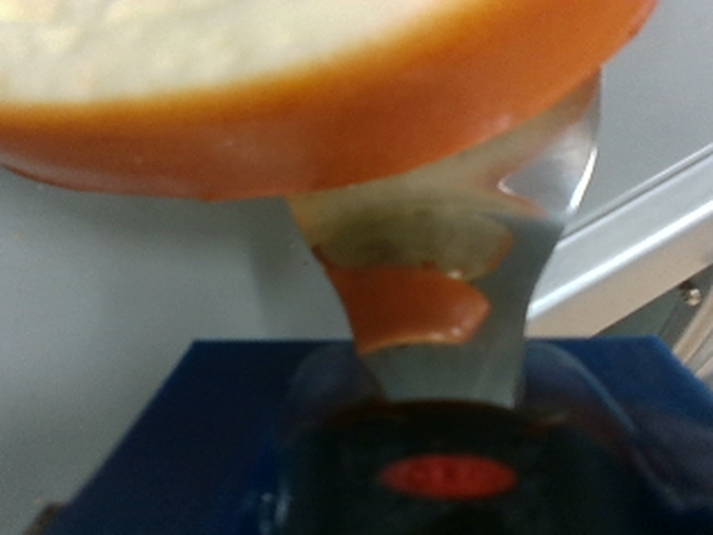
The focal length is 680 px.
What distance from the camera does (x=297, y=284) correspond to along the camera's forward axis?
118mm

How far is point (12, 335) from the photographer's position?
114mm

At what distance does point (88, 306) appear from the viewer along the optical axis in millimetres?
116

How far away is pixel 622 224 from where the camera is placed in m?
0.12

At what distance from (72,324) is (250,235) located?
3.3 cm

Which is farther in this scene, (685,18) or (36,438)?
(685,18)

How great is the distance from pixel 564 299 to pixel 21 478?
0.311 feet

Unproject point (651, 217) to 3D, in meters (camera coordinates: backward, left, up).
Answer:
(-0.126, -0.052, 0.009)

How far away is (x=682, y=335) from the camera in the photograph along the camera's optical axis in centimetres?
18.9

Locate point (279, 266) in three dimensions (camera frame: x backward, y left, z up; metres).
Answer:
(-0.118, 0.015, 0.000)

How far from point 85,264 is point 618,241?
3.73 inches

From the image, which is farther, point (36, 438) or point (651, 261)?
point (651, 261)

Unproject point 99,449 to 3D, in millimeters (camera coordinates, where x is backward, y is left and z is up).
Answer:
(-108, 42, -29)

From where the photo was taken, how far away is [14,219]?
12.1 centimetres

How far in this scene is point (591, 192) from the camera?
125 mm

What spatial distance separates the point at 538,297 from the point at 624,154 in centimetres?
3.2

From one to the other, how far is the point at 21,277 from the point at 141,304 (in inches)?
0.84

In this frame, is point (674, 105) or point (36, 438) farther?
point (674, 105)

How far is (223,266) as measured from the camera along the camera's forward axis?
0.12 m

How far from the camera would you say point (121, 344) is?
0.11 metres
